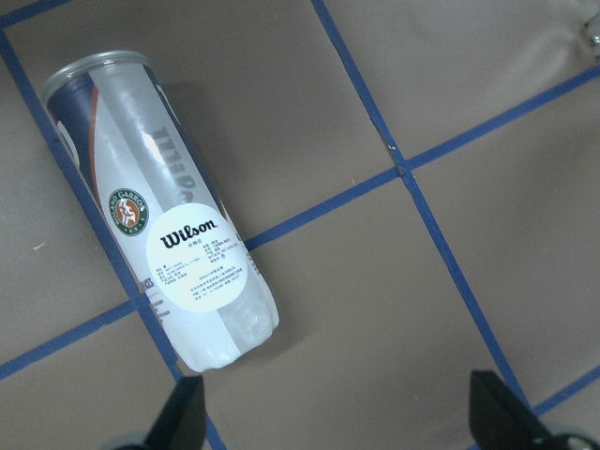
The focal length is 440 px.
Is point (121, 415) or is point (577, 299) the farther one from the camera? Point (577, 299)
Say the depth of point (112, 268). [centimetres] Approximately 33.5 cm
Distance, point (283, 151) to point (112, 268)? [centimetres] Approximately 16.3 cm
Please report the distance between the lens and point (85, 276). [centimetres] Approximately 33.2 cm
